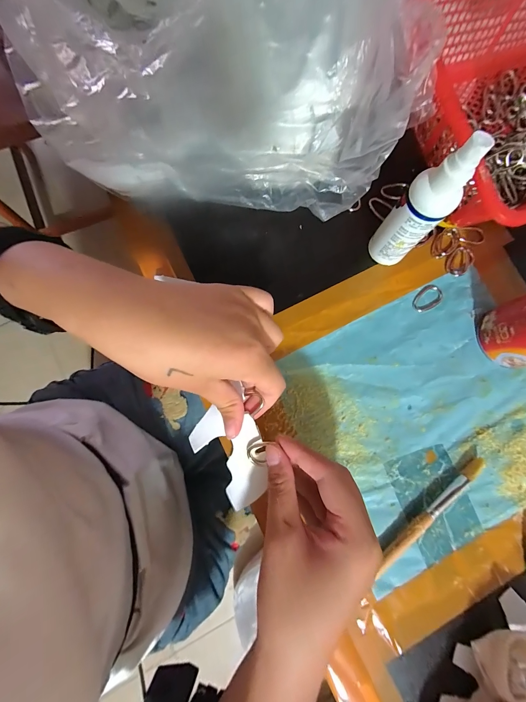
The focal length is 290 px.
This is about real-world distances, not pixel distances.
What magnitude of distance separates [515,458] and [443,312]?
14.8cm

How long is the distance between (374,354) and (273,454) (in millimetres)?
148

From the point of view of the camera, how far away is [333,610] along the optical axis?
0.516 feet

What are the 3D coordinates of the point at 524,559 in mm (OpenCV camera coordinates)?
(227, 181, 250)

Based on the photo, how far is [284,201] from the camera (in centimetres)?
27.8

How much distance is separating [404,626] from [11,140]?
3.521 feet

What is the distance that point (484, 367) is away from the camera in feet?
0.929

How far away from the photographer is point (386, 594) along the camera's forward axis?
0.800 feet

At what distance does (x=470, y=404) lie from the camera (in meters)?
0.275

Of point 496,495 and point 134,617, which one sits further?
point 134,617

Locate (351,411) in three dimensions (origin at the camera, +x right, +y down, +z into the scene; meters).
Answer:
(0.083, 0.057, 0.270)

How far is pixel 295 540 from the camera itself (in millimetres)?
168

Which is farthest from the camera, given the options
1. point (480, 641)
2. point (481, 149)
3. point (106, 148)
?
point (106, 148)

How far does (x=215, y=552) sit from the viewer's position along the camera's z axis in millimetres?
386

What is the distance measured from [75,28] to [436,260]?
37.2 cm

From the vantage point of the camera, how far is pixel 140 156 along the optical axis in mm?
286

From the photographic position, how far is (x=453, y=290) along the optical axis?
29.8cm

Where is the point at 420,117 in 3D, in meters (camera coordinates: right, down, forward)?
(0.136, -0.202, 0.249)

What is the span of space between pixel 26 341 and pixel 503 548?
136.2cm

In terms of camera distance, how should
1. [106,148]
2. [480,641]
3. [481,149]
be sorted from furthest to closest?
[106,148]
[480,641]
[481,149]

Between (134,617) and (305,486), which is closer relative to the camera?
(305,486)

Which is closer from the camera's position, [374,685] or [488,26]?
[374,685]
